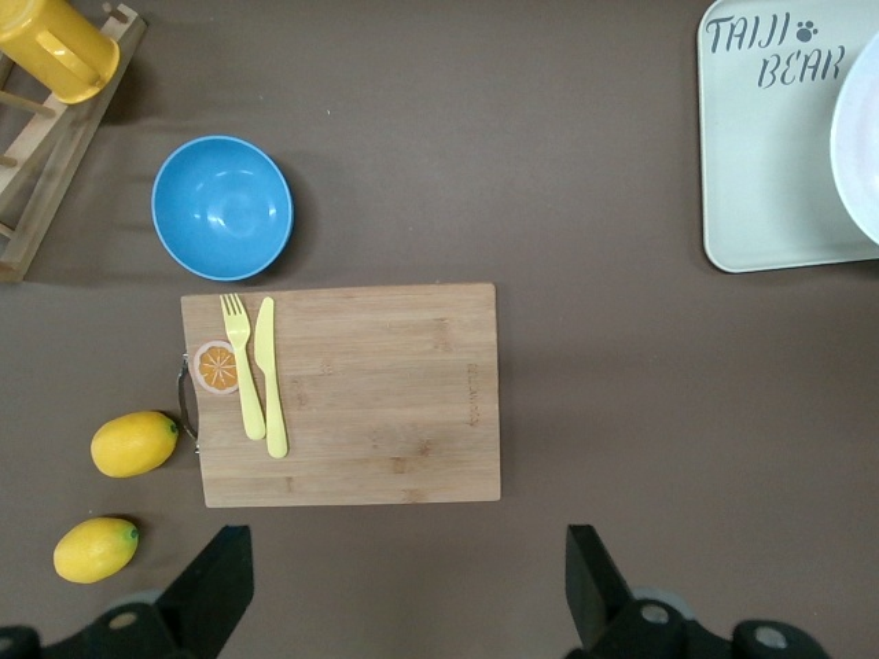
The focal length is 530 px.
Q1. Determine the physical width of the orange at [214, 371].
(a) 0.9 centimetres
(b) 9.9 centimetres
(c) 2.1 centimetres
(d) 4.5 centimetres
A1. d

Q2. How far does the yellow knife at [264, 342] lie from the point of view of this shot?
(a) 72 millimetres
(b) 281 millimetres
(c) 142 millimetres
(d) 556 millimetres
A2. d

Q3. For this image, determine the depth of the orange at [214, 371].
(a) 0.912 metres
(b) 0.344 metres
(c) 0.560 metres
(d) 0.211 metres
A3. c

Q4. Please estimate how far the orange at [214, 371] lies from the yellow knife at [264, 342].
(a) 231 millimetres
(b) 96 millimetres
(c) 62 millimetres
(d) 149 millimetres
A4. c

